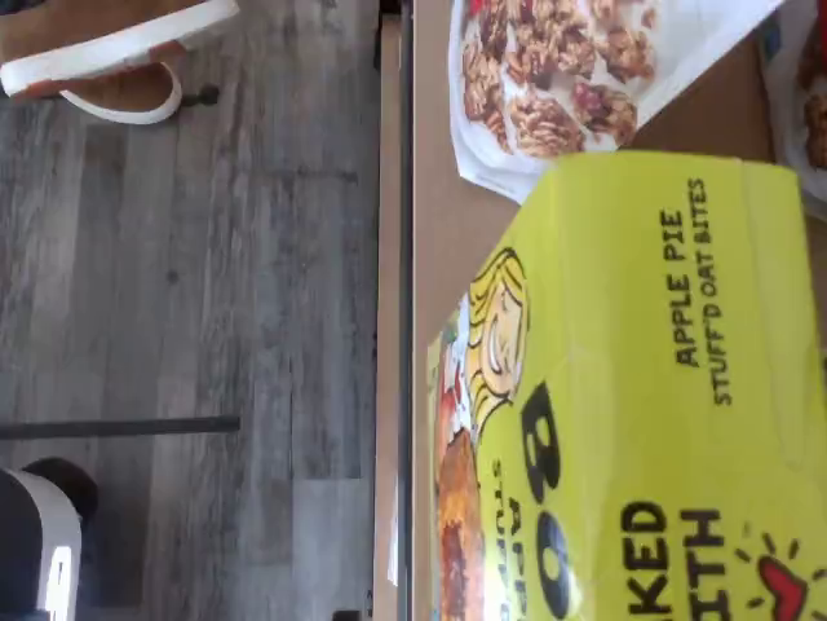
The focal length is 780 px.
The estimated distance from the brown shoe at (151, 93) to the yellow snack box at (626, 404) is 107.5cm.
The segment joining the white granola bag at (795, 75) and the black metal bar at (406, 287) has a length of 17.2cm.
